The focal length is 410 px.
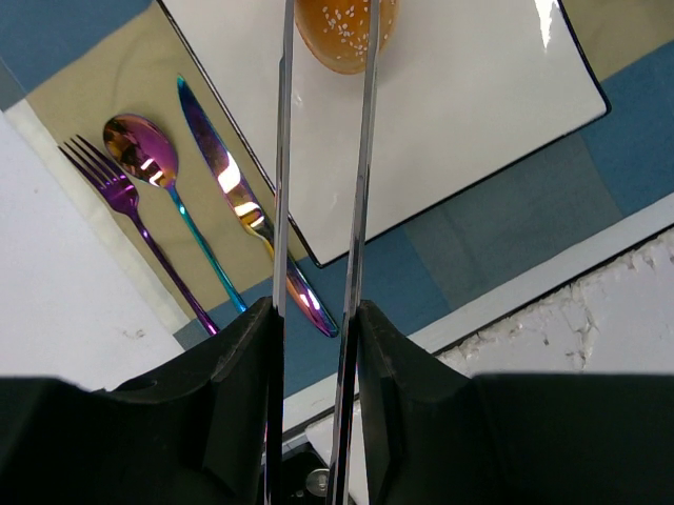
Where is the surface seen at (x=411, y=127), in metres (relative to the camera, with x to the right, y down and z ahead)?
(0.051, -0.086, 0.270)

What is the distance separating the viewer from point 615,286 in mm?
312

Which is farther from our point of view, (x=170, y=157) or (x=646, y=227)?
(x=646, y=227)

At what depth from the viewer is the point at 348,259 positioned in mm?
296

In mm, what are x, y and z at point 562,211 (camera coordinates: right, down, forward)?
(165, -34, 294)

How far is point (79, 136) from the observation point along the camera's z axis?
27.1 cm

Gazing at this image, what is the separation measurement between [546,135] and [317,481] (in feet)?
1.10

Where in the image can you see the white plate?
(474, 116)

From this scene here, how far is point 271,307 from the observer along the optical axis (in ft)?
0.45

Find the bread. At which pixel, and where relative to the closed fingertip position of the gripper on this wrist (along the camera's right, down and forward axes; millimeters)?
[347, 32], offset (12, -123, 40)

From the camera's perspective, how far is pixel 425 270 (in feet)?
1.00

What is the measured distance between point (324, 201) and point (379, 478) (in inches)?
8.61

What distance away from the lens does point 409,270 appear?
306 millimetres

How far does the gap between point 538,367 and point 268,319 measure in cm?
28.4

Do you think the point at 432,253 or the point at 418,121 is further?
the point at 432,253

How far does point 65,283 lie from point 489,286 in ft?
1.07

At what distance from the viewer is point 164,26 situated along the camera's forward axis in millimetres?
263

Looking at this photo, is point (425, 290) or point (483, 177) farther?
point (425, 290)

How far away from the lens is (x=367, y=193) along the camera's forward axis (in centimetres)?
27.8
